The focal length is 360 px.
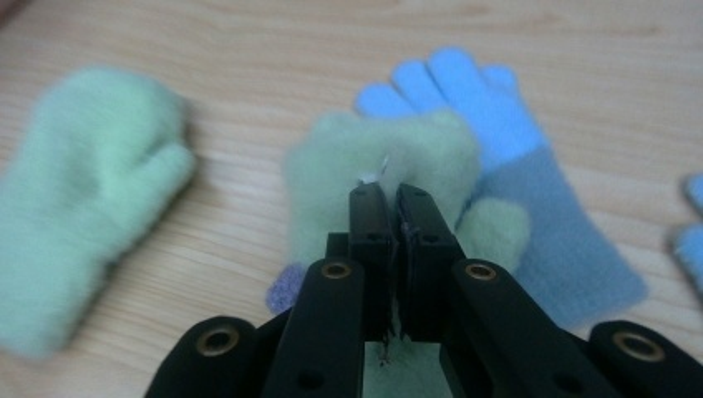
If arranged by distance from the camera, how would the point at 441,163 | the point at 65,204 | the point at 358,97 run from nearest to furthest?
the point at 441,163
the point at 65,204
the point at 358,97

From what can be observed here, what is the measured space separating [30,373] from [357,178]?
13.7cm

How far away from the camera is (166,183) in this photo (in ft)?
0.459

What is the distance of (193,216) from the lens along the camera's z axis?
0.151 m

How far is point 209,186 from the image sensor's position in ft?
0.516

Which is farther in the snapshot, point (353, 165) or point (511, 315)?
point (353, 165)

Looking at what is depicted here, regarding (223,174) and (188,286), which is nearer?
(188,286)

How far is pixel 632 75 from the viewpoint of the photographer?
171 millimetres

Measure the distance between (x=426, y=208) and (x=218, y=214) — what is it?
101 mm

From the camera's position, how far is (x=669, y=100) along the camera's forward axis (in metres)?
0.163

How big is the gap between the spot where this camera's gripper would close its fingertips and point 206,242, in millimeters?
76

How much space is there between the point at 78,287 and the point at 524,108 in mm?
184

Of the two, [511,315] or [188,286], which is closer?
[511,315]

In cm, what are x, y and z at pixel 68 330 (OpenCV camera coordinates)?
(-10.0, 4.7, 12.6)

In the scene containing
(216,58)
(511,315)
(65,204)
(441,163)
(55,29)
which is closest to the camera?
(511,315)

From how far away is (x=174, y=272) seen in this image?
0.140 meters

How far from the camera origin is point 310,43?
0.194 meters

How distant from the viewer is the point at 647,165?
149 millimetres

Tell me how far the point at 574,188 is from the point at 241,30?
18.7 centimetres

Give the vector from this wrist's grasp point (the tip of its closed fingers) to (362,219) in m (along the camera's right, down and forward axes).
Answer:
(-0.006, -0.002, -0.036)

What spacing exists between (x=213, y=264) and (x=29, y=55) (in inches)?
7.07

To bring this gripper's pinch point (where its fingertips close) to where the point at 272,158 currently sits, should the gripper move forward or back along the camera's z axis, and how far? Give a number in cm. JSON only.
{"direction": "forward", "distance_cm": 4.9}

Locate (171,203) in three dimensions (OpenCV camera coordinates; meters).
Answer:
(-0.077, 0.002, 0.155)

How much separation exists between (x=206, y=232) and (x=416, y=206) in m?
0.100

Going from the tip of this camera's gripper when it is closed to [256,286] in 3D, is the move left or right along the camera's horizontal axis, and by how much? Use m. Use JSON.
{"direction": "left", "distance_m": 0.045}

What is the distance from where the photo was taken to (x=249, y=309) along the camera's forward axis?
0.425 feet

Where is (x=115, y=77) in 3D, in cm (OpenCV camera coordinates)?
(-10.3, -5.3, 15.6)
